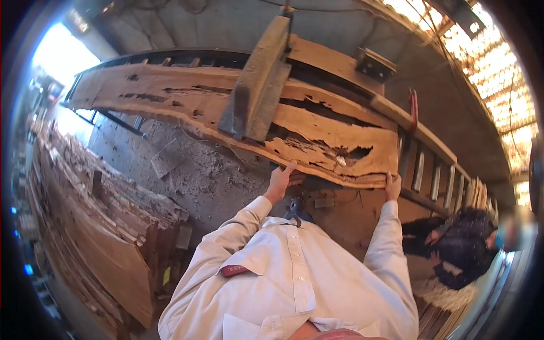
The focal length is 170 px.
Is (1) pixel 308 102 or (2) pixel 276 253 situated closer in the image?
(2) pixel 276 253

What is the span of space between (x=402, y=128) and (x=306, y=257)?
0.80 metres

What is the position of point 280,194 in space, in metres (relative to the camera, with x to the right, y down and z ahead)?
(0.012, 0.052, 0.571)

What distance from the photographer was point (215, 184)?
4.971 ft

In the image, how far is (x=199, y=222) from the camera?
58.72 inches

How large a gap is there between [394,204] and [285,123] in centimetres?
51.1

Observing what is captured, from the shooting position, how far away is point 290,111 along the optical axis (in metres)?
0.63

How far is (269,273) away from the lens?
0.844 feet

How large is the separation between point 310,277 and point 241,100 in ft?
1.54

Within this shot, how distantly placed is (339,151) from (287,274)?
20.12 inches

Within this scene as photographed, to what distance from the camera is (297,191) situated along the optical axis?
154.8 centimetres

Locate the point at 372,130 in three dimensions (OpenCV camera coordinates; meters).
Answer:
(0.420, -0.212, 0.659)

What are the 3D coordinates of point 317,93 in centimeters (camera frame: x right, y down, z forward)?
(16.9, -35.7, 64.9)

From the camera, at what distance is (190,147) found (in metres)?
1.48

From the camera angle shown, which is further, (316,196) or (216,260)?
(316,196)

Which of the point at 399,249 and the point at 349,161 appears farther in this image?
the point at 349,161

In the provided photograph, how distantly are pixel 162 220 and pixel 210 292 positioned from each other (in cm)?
110.7

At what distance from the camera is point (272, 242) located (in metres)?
0.38

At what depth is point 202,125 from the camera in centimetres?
59.0

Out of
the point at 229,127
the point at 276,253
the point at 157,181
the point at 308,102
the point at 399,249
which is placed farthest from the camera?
the point at 157,181

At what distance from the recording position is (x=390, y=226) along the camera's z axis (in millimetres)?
461

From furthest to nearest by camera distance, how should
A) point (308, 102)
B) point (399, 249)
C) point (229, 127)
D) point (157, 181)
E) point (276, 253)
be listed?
point (157, 181)
point (308, 102)
point (229, 127)
point (399, 249)
point (276, 253)

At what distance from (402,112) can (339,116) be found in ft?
1.11
